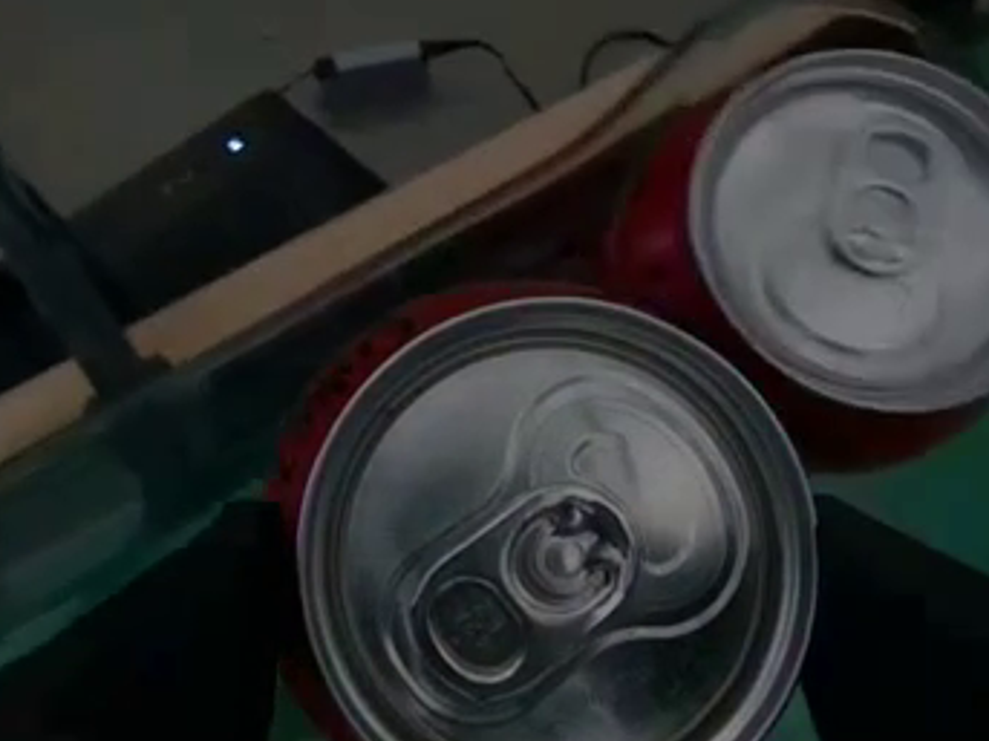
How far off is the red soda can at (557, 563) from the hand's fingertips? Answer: 16 mm
